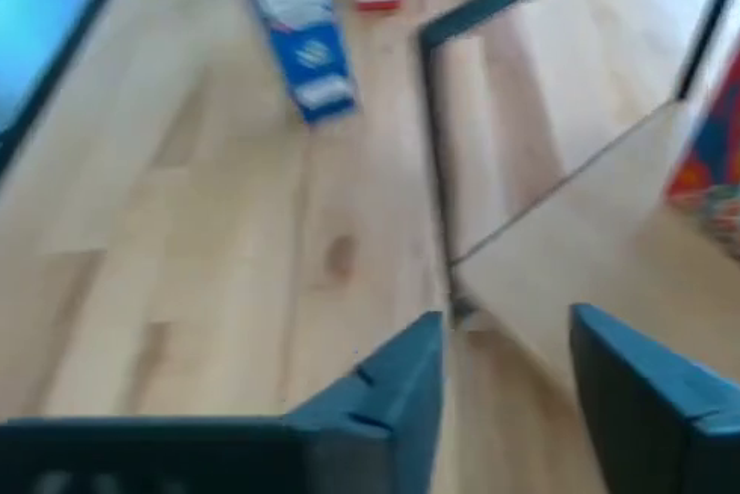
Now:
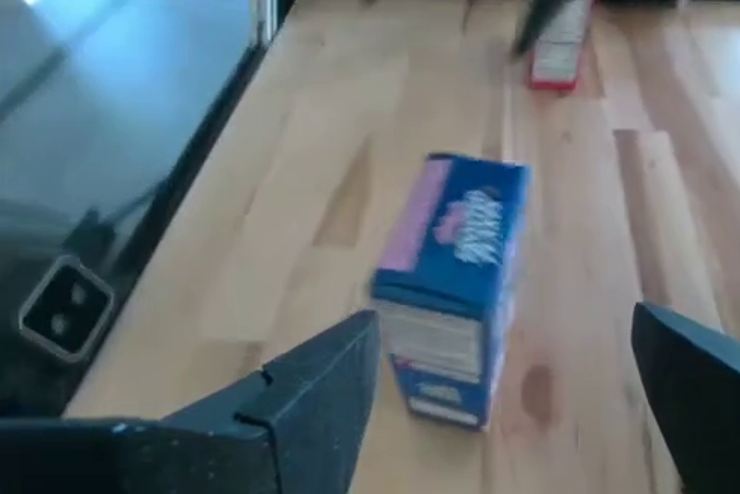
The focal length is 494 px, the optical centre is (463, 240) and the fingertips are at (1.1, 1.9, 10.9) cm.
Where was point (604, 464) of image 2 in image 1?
[390, 303]
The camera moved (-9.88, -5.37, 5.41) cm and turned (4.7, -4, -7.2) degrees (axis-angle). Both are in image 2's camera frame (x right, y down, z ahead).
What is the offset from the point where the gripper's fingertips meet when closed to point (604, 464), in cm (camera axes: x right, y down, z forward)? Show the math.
Match in image 1: (390, 303)
Lens distortion: small
With the camera's turn undone = (390, 303) rotated by (-4.7, 4, 7.2) degrees = (414, 336)
Shift in x = 414 - 604 = -190 px
Pixels from centre = 414 - 463 = -49 px
Depth = (focal length * move right - pixels from centre * move ahead) / shift = (494 * (-9.88) - (-49) * 5.41) / (-190) = (-4880.72 - (-265.09)) / (-190) = -4615.63 / (-190) = 24.3 cm
Right of the camera = (x - centre x) * depth / focal length = (604 - 463) * 24.3 / 494 = 6.9 cm
Down from the camera = (y - centre y) * depth / focal length = (464 - 240) * 24.3 / 494 = 11.0 cm
From the fingertips = (right, down, depth) - fingertips = (6.9, 11.0, 24.3) - (1.1, 1.9, 10.9) = (5.8, 9.1, 13.4) cm
Would the fingertips close on that exact spot? no
